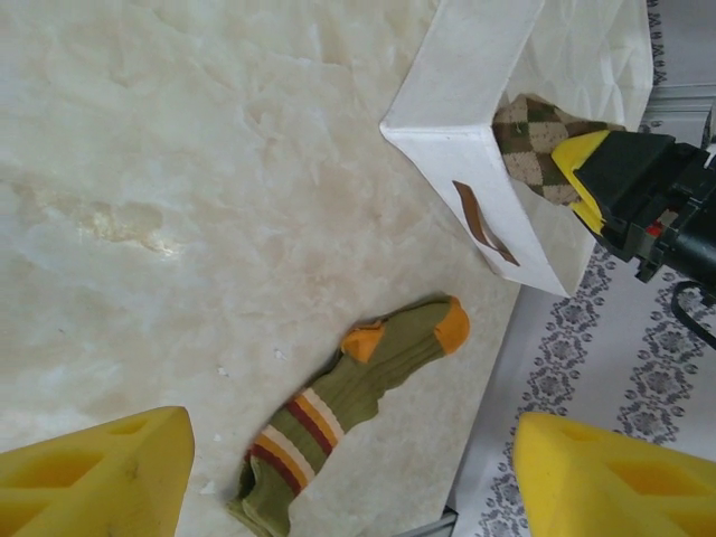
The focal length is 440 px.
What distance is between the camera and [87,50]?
223 millimetres

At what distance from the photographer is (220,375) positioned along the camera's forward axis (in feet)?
1.073

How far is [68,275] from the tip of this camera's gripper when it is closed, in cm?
21.6

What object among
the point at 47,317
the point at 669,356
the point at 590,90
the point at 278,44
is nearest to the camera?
the point at 47,317

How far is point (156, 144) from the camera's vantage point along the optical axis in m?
0.257

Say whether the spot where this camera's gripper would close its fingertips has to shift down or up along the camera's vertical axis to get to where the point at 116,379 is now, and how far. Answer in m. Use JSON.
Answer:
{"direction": "down", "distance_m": 0.033}

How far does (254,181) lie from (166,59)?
9.2 cm

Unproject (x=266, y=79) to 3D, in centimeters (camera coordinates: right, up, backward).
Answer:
(-5.7, 13.1, -29.9)

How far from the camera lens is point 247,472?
361mm

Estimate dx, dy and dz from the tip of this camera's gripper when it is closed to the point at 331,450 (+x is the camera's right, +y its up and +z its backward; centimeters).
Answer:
(-1.9, -13.9, -33.5)

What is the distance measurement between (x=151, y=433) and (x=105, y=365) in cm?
22.1

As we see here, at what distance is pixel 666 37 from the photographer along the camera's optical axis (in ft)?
1.926

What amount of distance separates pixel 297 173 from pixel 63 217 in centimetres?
15.9

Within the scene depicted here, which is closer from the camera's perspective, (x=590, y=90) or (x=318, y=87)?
(x=318, y=87)

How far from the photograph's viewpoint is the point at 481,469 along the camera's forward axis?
717 millimetres

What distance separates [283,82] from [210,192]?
95mm

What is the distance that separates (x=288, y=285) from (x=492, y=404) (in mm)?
521

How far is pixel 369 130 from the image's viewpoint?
380 millimetres

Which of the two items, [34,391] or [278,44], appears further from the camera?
[278,44]

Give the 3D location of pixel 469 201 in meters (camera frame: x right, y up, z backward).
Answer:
(0.113, 0.067, -0.418)

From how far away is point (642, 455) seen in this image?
0.235 feet

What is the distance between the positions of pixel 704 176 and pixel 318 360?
30.7 cm

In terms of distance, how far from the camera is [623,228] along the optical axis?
280 millimetres

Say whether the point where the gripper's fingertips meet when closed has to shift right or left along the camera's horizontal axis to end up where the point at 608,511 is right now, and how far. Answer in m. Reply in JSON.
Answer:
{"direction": "right", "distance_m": 0.036}

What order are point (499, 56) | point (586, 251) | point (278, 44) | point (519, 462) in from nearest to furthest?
point (519, 462)
point (278, 44)
point (499, 56)
point (586, 251)

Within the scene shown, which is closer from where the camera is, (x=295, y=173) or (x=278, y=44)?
(x=278, y=44)

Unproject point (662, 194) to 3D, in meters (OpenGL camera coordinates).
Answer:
(0.189, 0.047, -0.263)
